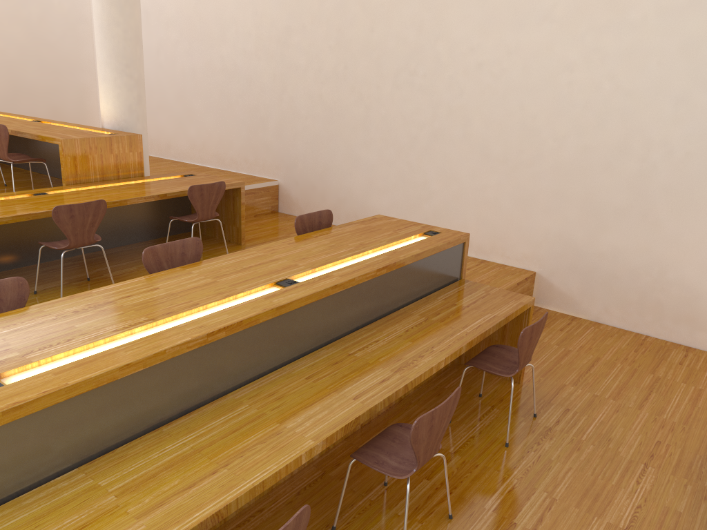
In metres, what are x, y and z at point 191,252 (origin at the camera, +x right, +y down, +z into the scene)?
(-0.90, -0.07, 3.41)

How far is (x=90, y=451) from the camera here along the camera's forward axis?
2.13 meters

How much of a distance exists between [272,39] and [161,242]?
2.61 metres

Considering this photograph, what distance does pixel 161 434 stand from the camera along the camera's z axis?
2291mm

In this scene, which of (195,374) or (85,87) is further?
(85,87)

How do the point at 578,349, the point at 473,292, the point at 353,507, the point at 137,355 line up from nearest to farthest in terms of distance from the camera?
the point at 137,355 → the point at 353,507 → the point at 473,292 → the point at 578,349

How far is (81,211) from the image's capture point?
412cm

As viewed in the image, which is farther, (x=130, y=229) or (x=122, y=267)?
(x=130, y=229)

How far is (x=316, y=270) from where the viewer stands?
10.8 ft

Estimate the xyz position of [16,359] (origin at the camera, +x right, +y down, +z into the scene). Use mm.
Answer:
(-1179, 332, 2141)

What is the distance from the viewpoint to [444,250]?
395cm

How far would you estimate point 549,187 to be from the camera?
520cm

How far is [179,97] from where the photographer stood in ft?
25.8

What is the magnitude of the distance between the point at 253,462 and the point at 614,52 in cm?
414

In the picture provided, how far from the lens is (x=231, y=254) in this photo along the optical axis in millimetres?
3453

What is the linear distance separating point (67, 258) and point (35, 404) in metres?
3.60

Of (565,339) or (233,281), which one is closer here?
(233,281)

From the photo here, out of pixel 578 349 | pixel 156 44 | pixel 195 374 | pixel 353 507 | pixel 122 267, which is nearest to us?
pixel 195 374

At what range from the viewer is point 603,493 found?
3.02m

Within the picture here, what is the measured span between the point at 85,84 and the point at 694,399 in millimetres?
8474

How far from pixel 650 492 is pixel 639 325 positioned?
221 centimetres

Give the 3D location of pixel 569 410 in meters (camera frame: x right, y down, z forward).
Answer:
(1.33, 0.90, 3.77)

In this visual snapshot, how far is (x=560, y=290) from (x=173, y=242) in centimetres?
344
